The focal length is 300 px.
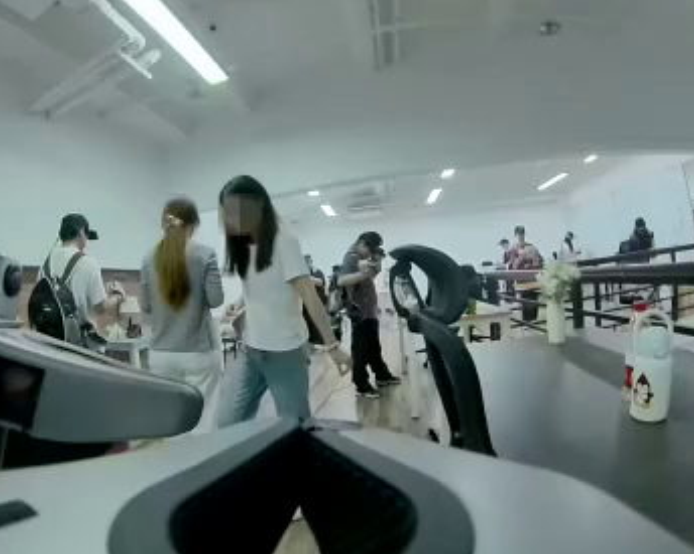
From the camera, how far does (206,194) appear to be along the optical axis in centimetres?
331.6

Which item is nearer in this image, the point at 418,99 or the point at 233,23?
the point at 233,23

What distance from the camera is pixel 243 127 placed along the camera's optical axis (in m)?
3.212

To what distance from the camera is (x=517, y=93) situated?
2810 millimetres

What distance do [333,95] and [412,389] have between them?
10.379ft

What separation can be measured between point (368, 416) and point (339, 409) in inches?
10.93

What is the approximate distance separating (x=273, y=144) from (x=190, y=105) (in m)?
1.116

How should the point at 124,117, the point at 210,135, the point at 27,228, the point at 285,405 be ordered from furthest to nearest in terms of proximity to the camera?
the point at 210,135, the point at 124,117, the point at 27,228, the point at 285,405

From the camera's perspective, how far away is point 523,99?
281.1 centimetres

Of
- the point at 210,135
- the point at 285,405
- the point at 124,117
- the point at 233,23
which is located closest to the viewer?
the point at 285,405

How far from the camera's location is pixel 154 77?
2189 mm

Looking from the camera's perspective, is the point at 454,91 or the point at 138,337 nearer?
the point at 138,337

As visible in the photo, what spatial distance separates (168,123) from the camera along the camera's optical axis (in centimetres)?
293.3

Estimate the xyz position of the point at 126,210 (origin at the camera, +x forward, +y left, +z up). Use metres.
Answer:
(2.691, 2.353, 0.717)

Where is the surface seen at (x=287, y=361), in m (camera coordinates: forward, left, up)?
(1.169, 0.232, -0.340)

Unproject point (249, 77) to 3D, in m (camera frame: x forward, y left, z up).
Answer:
(2.796, 1.004, 2.174)

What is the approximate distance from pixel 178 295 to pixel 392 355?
3.164 m

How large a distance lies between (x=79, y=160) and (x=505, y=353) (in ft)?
11.586

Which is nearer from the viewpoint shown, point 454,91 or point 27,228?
point 27,228

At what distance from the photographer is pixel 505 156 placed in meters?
2.946

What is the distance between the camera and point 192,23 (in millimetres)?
1778

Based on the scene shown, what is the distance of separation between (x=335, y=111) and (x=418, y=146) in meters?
0.969

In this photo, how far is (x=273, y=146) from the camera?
318.4cm
